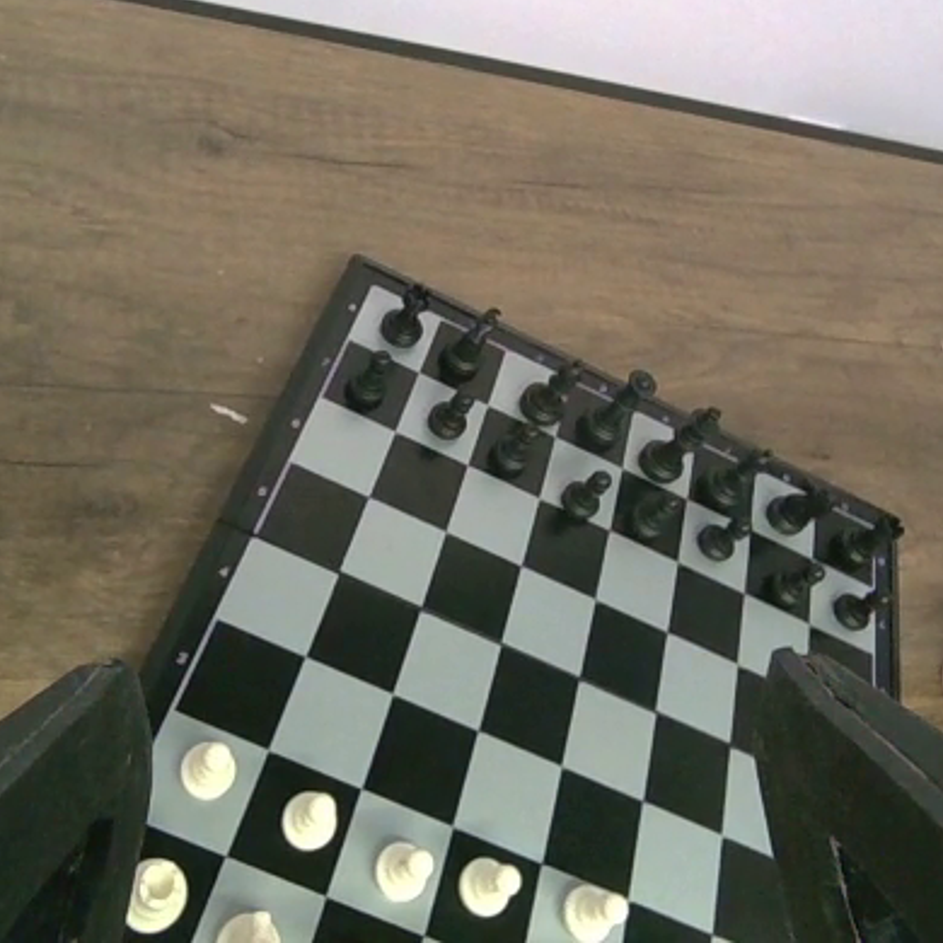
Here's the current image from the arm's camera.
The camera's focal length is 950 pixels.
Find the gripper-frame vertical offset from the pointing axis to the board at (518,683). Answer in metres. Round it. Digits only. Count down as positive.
0.17
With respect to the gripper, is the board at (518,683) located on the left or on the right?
right
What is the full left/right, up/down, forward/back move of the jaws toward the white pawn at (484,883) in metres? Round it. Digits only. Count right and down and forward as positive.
[0.01, 0.19, 0.12]
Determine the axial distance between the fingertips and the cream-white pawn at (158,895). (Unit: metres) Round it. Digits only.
0.09
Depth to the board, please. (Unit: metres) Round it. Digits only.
0.33
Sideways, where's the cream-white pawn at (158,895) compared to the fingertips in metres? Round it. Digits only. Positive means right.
-0.08
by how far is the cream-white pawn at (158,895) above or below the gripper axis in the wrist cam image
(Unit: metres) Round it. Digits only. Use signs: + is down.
0.16
